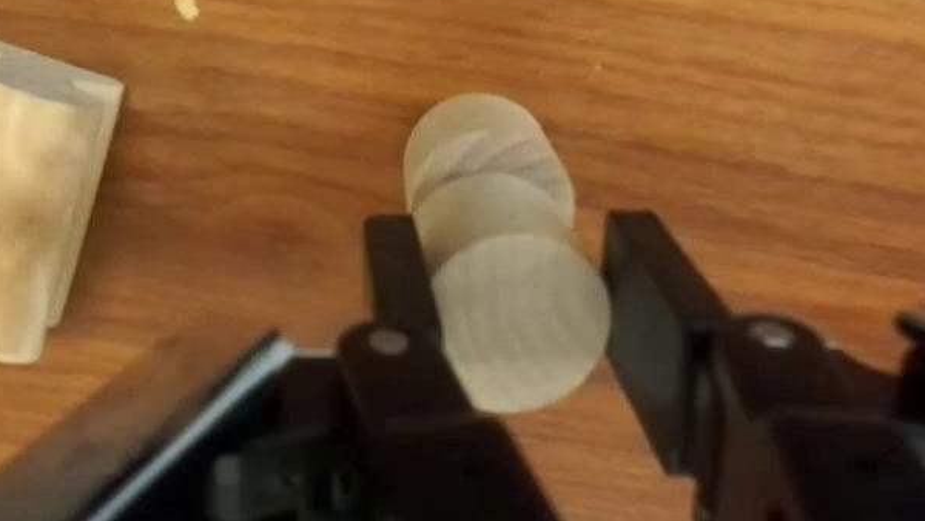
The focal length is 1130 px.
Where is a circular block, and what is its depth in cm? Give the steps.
Pixel: (523, 310)
Opposite edges: (510, 235), (541, 406)
Size in the image = sqrt((541 - 510)**2 + (406 - 235)**2) = 174 px
Actual size ~ 2.5 cm
Distance = focal length * actual size / size in the image = 1130 * 2.5 / 174 = 16.2 cm
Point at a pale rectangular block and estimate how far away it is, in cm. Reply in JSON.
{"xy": [0, 198], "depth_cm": 20.4}
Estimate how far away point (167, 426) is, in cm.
10.9
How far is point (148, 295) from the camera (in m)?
0.239
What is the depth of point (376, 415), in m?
0.110
